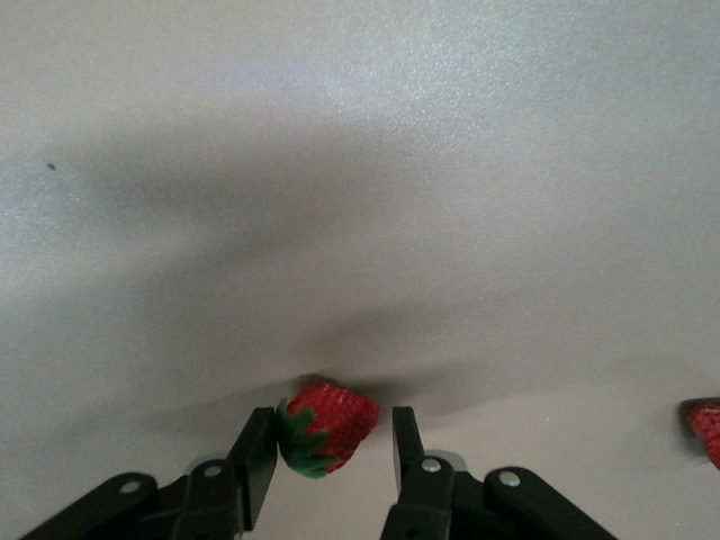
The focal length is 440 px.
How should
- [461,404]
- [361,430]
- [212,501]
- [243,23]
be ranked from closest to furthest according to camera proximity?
[212,501]
[243,23]
[361,430]
[461,404]

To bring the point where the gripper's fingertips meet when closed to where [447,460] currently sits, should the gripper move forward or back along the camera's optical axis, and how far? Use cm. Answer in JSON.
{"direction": "back", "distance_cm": 4.5}

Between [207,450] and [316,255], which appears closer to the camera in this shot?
[316,255]

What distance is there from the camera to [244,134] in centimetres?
14.0

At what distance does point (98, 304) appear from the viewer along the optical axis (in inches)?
6.07

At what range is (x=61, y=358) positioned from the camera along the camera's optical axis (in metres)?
0.159

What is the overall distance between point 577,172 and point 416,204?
0.057 meters

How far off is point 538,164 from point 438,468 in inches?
4.03

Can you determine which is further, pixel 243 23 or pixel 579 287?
pixel 579 287

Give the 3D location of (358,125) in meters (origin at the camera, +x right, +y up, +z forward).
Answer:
(-0.001, 0.047, 0.141)

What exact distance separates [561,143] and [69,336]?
18.7 centimetres

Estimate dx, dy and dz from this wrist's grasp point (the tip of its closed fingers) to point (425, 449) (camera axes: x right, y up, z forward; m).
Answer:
(0.037, -0.014, 0.016)

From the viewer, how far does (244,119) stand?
0.138 meters

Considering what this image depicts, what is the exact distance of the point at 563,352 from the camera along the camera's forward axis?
17.0cm

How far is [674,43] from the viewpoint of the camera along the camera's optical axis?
0.453ft

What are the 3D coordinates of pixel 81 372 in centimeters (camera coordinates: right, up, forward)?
(-10.5, -3.8, 16.2)

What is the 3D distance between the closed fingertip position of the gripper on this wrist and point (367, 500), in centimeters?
4.6

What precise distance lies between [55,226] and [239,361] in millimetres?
77

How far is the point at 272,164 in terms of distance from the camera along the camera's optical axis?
0.143 m

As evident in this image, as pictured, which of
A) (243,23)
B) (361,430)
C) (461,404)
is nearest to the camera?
(243,23)

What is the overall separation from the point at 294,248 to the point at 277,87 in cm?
5.2

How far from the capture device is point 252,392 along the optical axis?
0.168m

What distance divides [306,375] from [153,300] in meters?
0.062

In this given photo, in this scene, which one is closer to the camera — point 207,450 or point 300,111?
point 300,111

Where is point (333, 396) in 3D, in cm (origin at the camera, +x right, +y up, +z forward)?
(-1.0, -4.4, 15.2)

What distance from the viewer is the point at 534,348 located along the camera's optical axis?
0.553 feet

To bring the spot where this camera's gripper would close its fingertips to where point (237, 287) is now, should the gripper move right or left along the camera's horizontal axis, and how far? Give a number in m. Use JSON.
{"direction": "left", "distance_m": 0.034}
